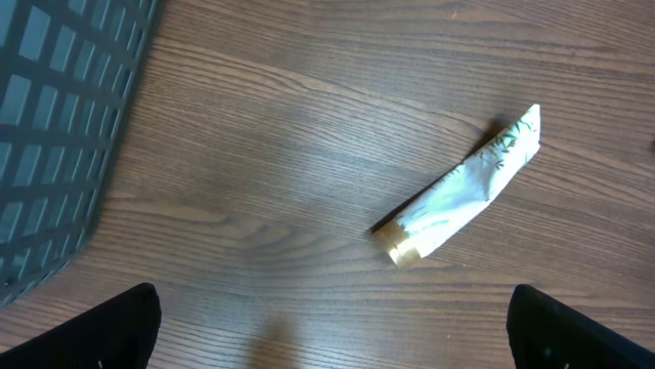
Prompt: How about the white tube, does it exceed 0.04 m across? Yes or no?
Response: Yes.

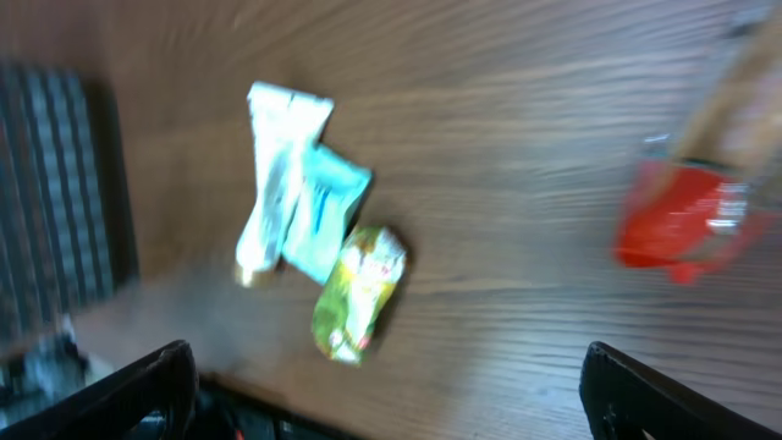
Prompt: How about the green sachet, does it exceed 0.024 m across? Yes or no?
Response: Yes.

